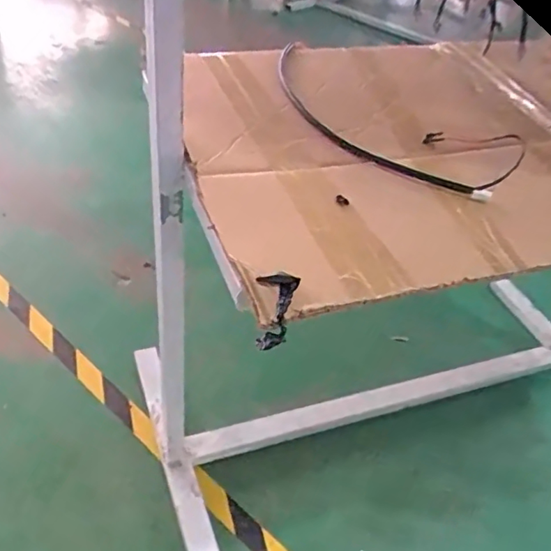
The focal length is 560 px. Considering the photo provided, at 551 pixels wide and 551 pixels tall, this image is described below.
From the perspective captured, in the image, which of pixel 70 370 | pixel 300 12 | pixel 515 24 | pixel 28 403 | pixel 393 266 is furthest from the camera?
pixel 300 12

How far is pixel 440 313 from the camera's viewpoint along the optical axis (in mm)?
1242

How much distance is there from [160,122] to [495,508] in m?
0.841

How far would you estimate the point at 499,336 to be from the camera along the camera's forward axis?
4.121ft

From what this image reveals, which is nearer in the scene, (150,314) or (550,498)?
(550,498)

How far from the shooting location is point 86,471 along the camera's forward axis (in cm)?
93.6

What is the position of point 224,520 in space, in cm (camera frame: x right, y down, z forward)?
(-8.5, 41.0, 92.2)

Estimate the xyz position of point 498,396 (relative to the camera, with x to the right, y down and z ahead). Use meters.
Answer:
(0.447, 0.243, 1.118)

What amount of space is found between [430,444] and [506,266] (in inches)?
24.67

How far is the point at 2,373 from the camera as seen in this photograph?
105.7 cm

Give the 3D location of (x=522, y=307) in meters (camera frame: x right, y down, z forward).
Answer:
(0.587, 0.077, 1.329)

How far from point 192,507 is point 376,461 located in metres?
0.339

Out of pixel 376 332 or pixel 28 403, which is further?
pixel 376 332

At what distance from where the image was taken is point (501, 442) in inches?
39.56

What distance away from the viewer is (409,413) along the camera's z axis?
1.085 m

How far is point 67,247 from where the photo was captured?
154.1 centimetres

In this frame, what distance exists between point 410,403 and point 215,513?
441 mm

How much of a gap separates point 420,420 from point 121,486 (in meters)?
0.561

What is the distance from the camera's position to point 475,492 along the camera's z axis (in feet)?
3.192

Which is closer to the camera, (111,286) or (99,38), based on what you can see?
(111,286)

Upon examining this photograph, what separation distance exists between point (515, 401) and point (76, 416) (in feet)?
2.767

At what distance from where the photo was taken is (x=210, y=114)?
665 mm

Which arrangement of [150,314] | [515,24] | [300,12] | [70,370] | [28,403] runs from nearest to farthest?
1. [515,24]
2. [28,403]
3. [70,370]
4. [150,314]
5. [300,12]
